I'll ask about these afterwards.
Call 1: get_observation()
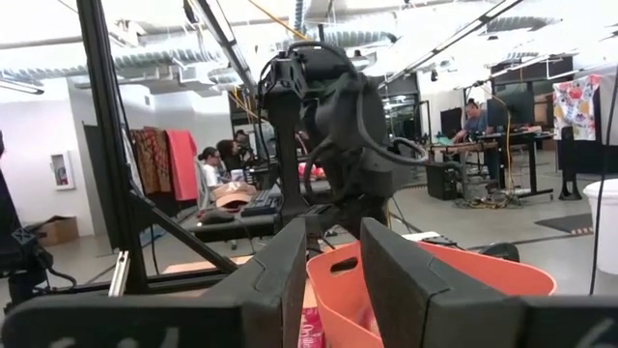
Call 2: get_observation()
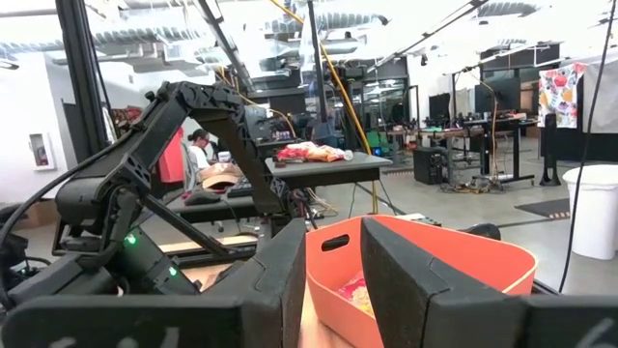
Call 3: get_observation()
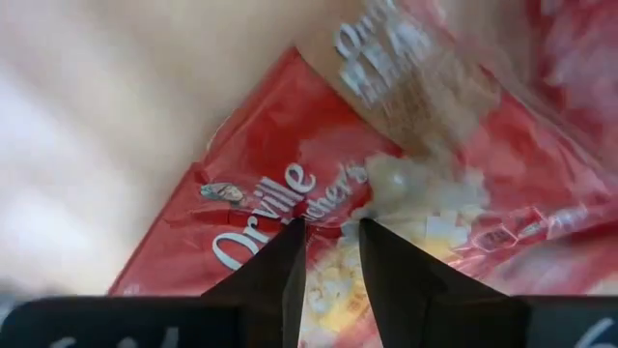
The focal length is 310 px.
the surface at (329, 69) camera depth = 8 centimeters
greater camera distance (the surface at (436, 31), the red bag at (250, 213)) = the red bag at (250, 213)
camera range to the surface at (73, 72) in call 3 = 8 centimeters
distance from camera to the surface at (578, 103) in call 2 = 450 centimeters
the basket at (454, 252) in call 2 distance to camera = 43 centimeters
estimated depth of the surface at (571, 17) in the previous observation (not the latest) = 456 centimeters
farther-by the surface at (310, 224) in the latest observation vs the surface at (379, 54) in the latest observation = 3 centimeters
